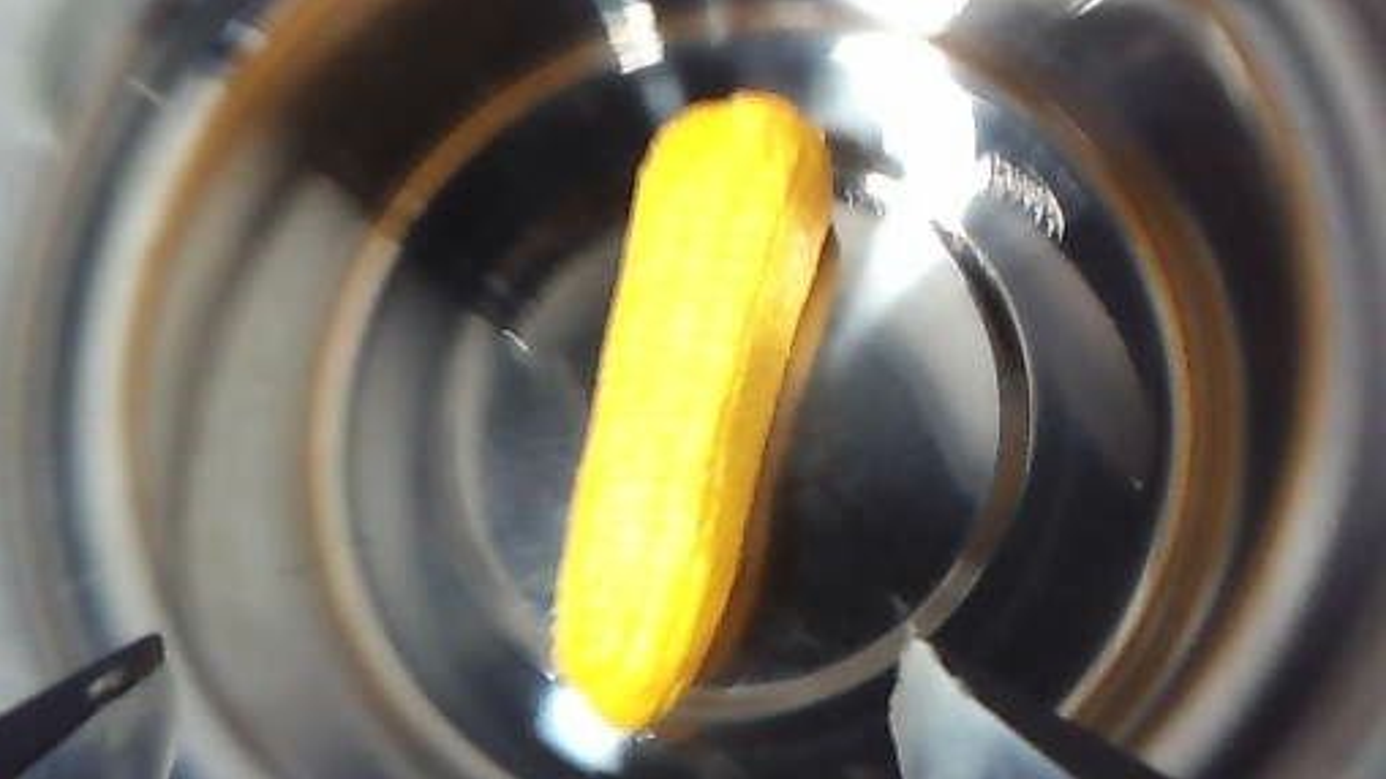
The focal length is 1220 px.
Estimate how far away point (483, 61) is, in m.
0.270
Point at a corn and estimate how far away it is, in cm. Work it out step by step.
Pixel: (693, 409)
Endpoints: (632, 734), (762, 93)
Size in pixels = sqrt((762 - 632)^2 + (734 - 93)^2) = 654 px
Real size: about 13.1 cm
Depth = focal length * real size / size in pixels = 1220 * 13.1 / 654 = 24.4 cm
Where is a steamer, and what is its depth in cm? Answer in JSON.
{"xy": [186, 461], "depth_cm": 24.1}
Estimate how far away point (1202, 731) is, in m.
0.181
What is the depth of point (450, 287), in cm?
28.4
